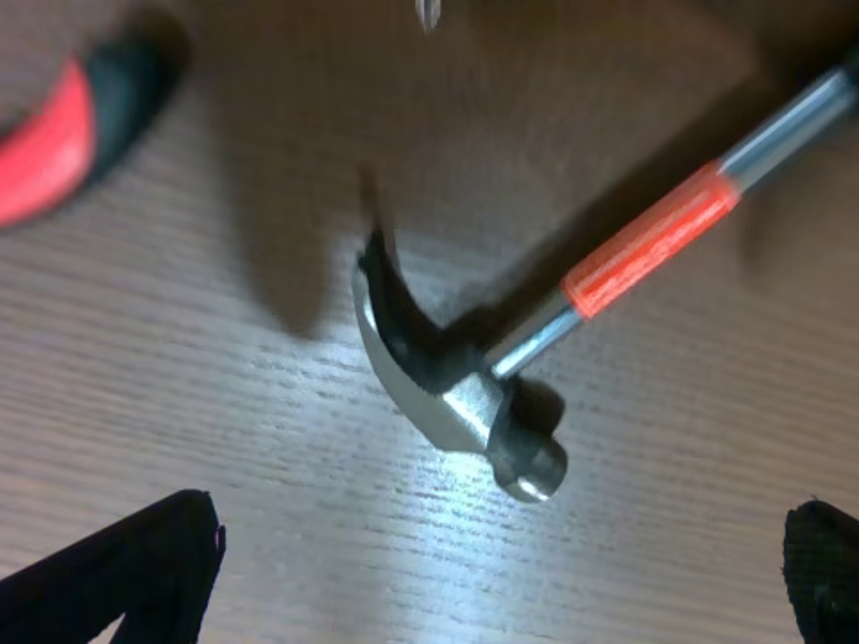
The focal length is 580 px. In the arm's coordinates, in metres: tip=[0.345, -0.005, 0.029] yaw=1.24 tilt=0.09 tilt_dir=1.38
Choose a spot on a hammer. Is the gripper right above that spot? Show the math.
Hammer: pixel (451, 381)
Where the gripper would land: (489, 428)
Gap right in the picture ≈ -0.007 m
Gap up in the picture ≈ 0.011 m
Picture right, in the arm's axes = (cos(yaw), sin(yaw)) = (cos(1.24), sin(1.24)) = (0.325, 0.946)
Picture up, in the arm's axes = (-sin(yaw), cos(yaw)) = (-0.946, 0.325)
Move = gap right × picture right + gap up × picture up = -0.007 × (0.325, 0.946) + 0.011 × (-0.946, 0.325) = (-0.013, -0.003) m
Goal = tip + move = (0.345, -0.005) + (-0.013, -0.003) = (0.332, -0.008) m
Length of the move = √((-0.013)² + (-0.003)²) = 0.013 m
Lined up (within 0.02 m)? 0.013 < 0.02, so yes
